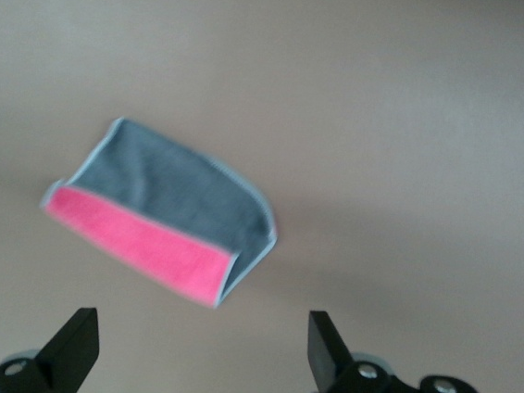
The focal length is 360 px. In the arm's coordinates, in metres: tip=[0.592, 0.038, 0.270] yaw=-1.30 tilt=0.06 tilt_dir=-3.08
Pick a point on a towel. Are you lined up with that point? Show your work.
Towel: at (165, 231)
Going straight down, the gripper lands at: (221, 196)
Gap right in the picture: about -0.071 m
Gap up in the picture: about -0.043 m
Picture right, in the arm's axes = (cos(yaw), sin(yaw)) = (cos(-1.30), sin(-1.30)) = (0.267, -0.964)
Picture up, in the arm's axes = (-sin(yaw), cos(yaw)) = (0.964, 0.267)
Move = gap right * picture right + gap up * picture up = -0.071 * (0.267, -0.964) + (-0.043) * (0.964, 0.267) = (-0.060, 0.057) m
Goal = tip + move = (0.592, 0.038) + (-0.060, 0.057) = (0.532, 0.095) m
Length of the move = sqrt((-0.060)^2 + 0.057^2) = 0.083 m
Lined up (within 0.02 m)? 0.083 >= 0.02, so no
